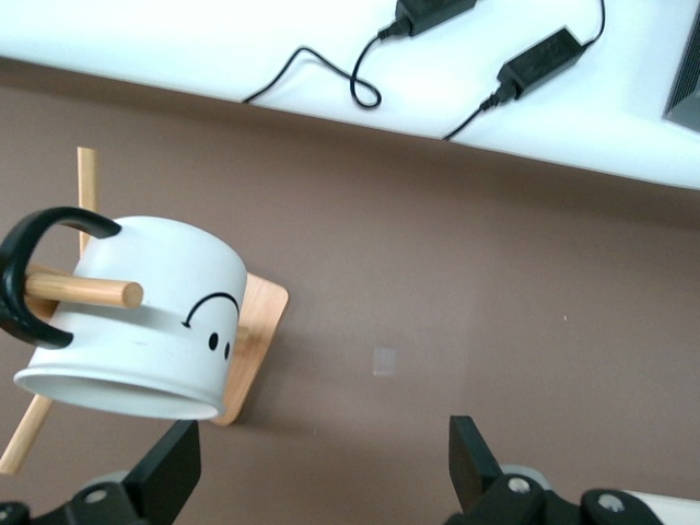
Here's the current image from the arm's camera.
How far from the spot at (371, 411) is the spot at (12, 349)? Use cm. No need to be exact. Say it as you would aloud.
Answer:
forty centimetres
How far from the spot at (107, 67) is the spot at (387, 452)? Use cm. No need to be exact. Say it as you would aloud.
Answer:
sixty-one centimetres
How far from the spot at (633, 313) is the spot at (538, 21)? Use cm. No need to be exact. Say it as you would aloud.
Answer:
forty-two centimetres
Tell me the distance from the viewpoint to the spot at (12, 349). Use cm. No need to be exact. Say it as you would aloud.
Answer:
forty-six centimetres
